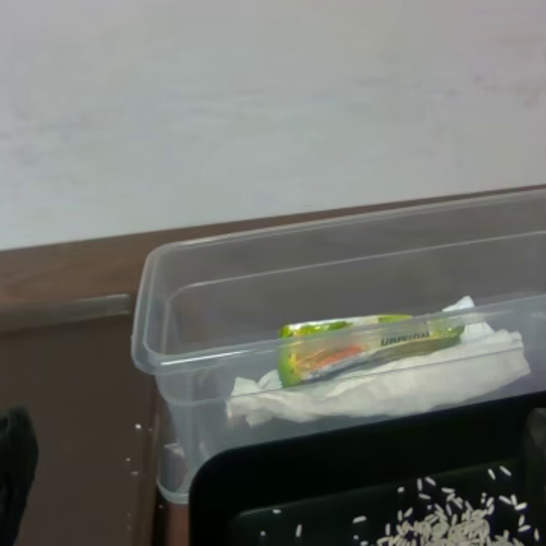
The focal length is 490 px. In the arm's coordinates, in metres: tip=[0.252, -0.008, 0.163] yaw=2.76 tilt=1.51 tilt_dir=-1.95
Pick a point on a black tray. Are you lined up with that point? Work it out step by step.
Black tray: pixel (328, 476)
Where the gripper would land if it went straight down: below the picture
Error right in the picture ≈ 0.011 m
Error up in the picture ≈ 0.118 m
Picture right, in the arm's axes = (cos(yaw), sin(yaw)) = (cos(2.76), sin(2.76)) = (-0.928, 0.372)
Picture up, in the arm's axes = (-sin(yaw), cos(yaw)) = (-0.372, -0.928)
Move = error right × picture right + error up × picture up = 0.011 × (-0.928, 0.372) + 0.118 × (-0.372, -0.928) = (-0.054, -0.105) m
Target = tip + move = (0.252, -0.008) + (-0.054, -0.105) = (0.198, -0.113) m
Length of the move = √((-0.054)² + (-0.105)²) = 0.118 m
Lined up (within 0.02 m)? 0.118 ≥ 0.02, so no
